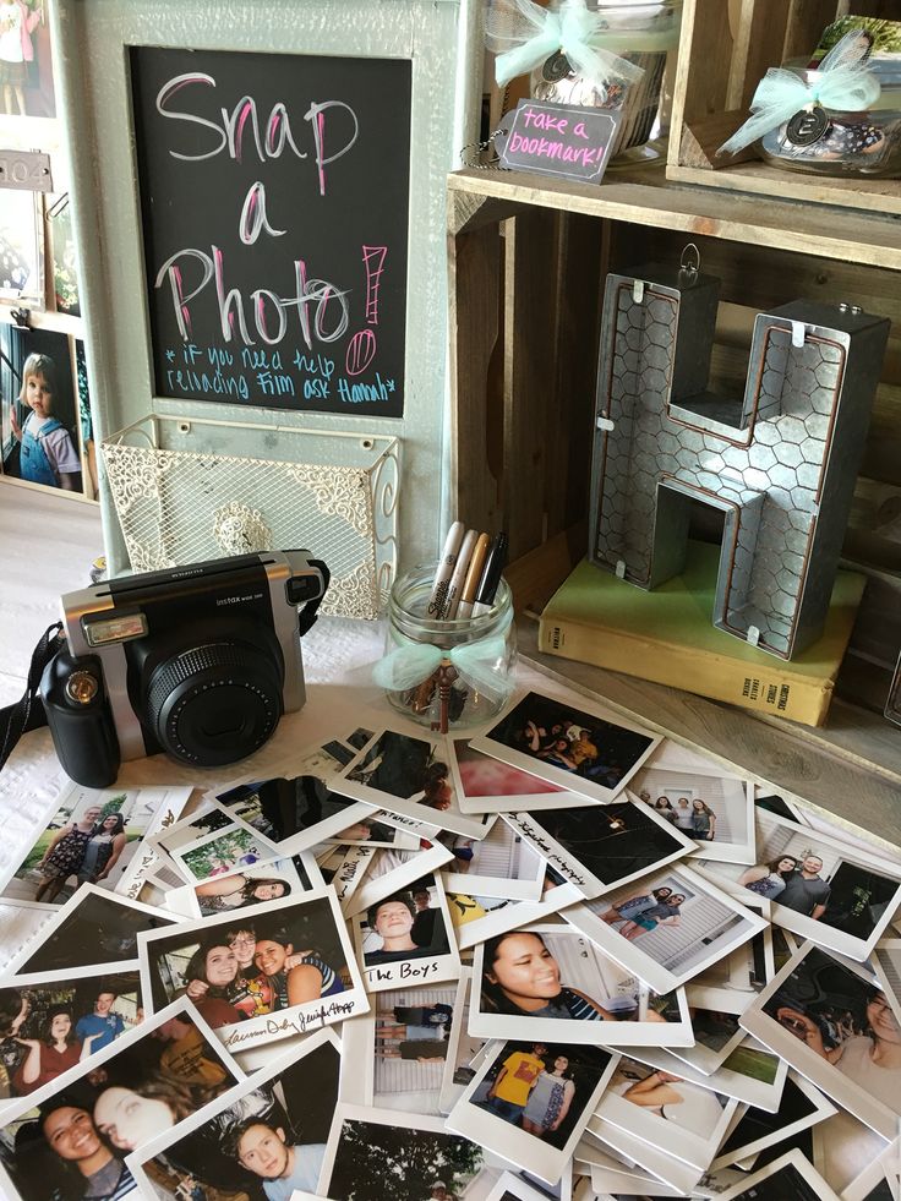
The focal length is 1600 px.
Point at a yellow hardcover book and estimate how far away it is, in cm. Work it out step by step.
Location: (693, 639)
Edge pixels: (546, 607), (837, 666)
Apparent size = √((837 - 546)² + (666 - 607)²) = 297 px
Actual size ≈ 19.9 cm
Depth = focal length · actual size / apparent size = 1600 · 19.9 / 297 = 107.2 cm
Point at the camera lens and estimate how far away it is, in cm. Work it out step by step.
Location: (214, 703)
Edge pixels: (149, 724), (280, 680)
Apparent size = √((280 - 149)² + (724 - 680)²) = 138 px
Actual size ≈ 8.3 cm
Depth = focal length · actual size / apparent size = 1600 · 8.3 / 138 = 96.2 cm
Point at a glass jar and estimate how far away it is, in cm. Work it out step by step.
Location: (446, 656)
Edge pixels: (396, 580), (489, 719)
Apparent size = √((489 - 396)² + (719 - 580)²) = 167 px
Actual size ≈ 10.7 cm
Depth = focal length · actual size / apparent size = 1600 · 10.7 / 167 = 102.5 cm
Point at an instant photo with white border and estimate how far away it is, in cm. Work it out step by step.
Location: (278, 1016)
Edge pixels: (138, 955), (364, 989)
Apparent size = √((364 - 138)² + (989 - 955)²) = 229 px
Actual size ≈ 11.8 cm
Depth = focal length · actual size / apparent size = 1600 · 11.8 / 229 = 82.4 cm
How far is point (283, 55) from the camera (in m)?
1.039
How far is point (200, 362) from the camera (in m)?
1.137
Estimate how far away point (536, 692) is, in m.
1.068
